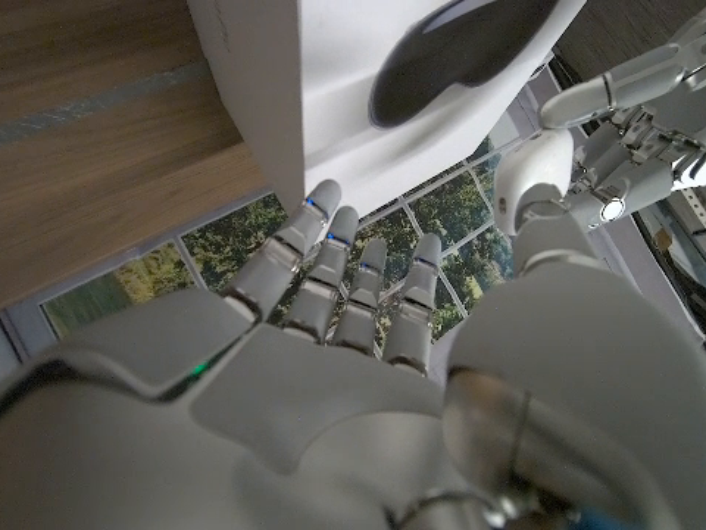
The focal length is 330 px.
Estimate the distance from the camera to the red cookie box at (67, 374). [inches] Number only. not visible
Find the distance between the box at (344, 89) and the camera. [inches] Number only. 7.1
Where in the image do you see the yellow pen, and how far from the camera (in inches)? not in view
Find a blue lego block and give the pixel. not in view
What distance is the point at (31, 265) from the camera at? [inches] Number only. 18.2
